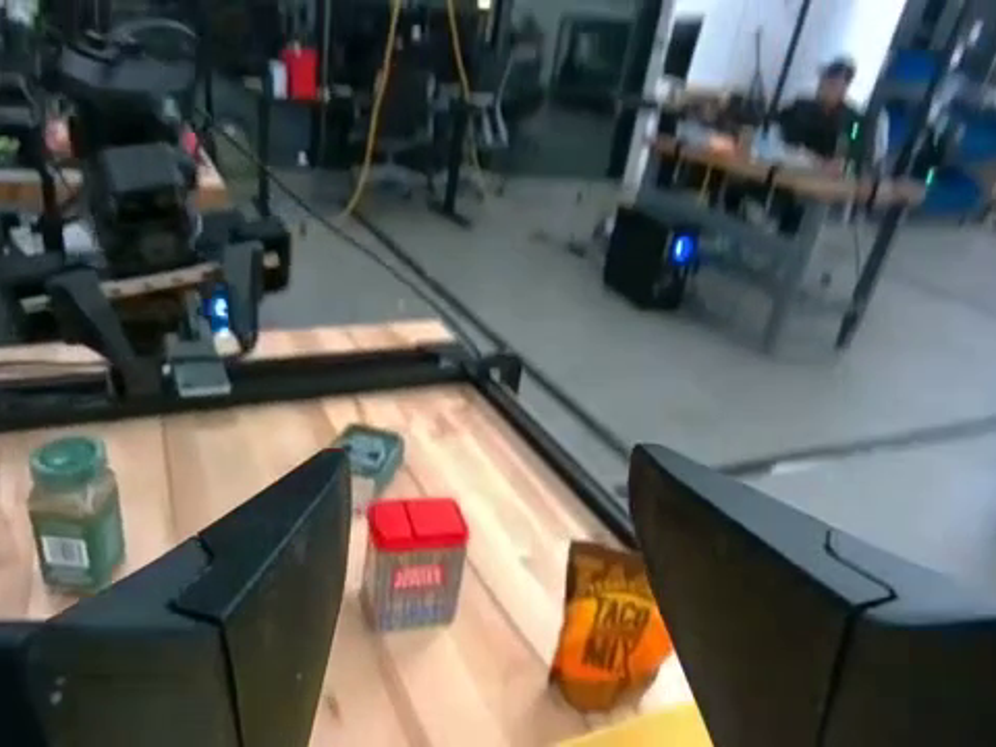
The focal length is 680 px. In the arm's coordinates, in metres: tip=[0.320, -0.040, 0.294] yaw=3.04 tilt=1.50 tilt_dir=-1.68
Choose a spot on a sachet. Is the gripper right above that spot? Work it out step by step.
Sachet: at (606, 621)
Going straight down, the gripper lands: below the image
Error right in the image ≈ 0.107 m
Error up in the image ≈ 0.215 m
Image right, in the arm's axes = (cos(yaw), sin(yaw)) = (cos(3.04), sin(3.04)) = (-0.995, 0.101)
Image up, in the arm's axes = (-sin(yaw), cos(yaw)) = (-0.101, -0.995)
Move = error right × image right + error up × image up = 0.107 × (-0.995, 0.101) + 0.215 × (-0.101, -0.995) = (-0.128, -0.203) m
Goal = tip + move = (0.320, -0.040) + (-0.128, -0.203) = (0.192, -0.243) m
Distance to move = √((-0.128)² + (-0.203)²) = 0.240 m
Lined up (within 0.02 m)? 0.240 ≥ 0.02, so no
